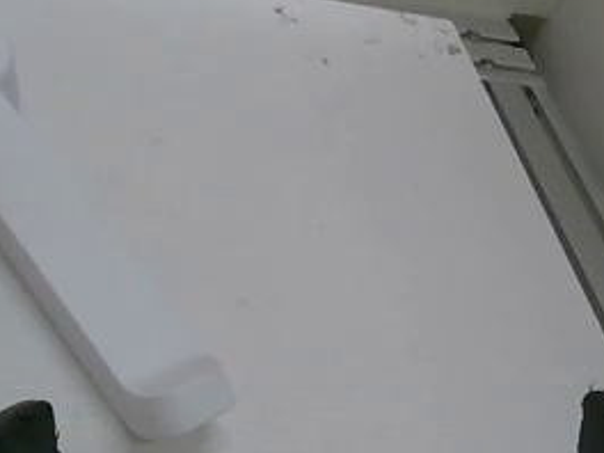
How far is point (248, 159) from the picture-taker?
40.7 cm

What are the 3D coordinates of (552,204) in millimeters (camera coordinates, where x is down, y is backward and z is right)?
(-11, -455, 127)

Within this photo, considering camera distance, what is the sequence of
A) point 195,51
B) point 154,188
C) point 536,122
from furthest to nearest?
point 536,122, point 195,51, point 154,188

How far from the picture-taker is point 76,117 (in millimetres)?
394

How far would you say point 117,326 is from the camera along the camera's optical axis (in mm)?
298

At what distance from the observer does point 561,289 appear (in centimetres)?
40.3

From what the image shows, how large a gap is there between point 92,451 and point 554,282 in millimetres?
223

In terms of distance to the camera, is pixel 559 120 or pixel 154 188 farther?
pixel 559 120

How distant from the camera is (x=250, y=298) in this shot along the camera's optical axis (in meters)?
0.347

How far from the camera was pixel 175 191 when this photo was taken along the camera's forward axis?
37.9cm

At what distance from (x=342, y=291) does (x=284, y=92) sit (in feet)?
0.424

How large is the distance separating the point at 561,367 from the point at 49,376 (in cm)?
20.2

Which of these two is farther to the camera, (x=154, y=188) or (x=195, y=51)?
(x=195, y=51)

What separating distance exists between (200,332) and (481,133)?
0.706ft

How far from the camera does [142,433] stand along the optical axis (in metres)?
0.283

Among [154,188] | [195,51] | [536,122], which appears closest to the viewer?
[154,188]

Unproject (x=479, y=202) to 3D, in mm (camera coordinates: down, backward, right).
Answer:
(-11, -432, 85)

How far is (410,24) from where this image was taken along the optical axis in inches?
21.04

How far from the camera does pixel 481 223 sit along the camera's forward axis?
42.1 cm

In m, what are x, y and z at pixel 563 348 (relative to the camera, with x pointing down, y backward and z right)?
(0.052, -0.375, 0.111)

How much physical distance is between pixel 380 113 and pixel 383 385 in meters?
0.173

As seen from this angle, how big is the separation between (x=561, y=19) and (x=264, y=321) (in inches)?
13.67

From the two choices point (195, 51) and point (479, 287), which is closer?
point (479, 287)
